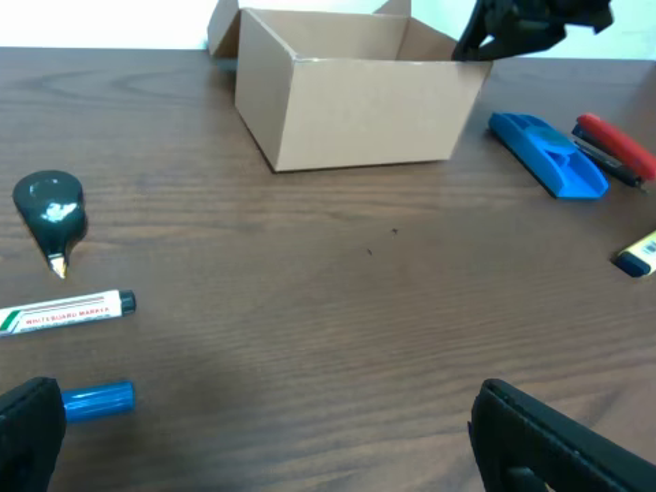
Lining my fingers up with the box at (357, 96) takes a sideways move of 76 mm right.
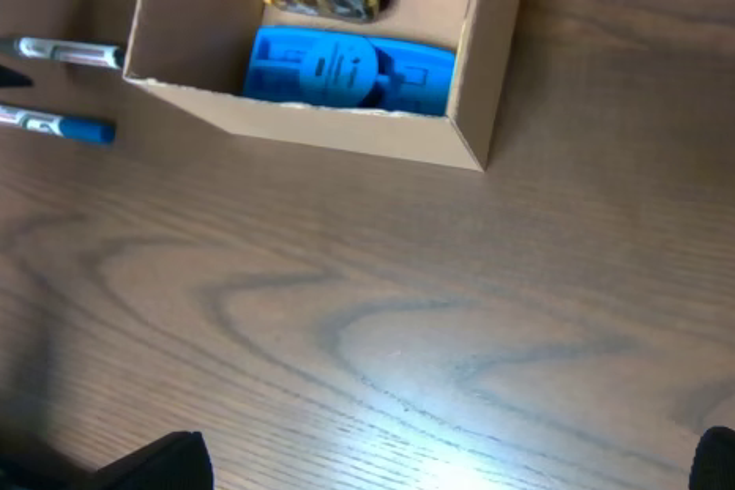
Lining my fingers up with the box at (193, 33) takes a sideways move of 160 mm left.
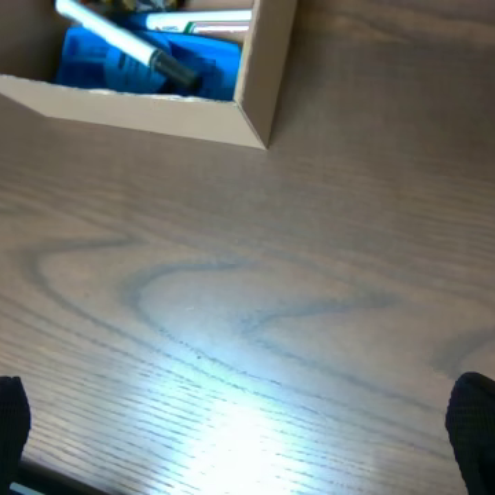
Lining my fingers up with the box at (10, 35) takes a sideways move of 161 mm left.
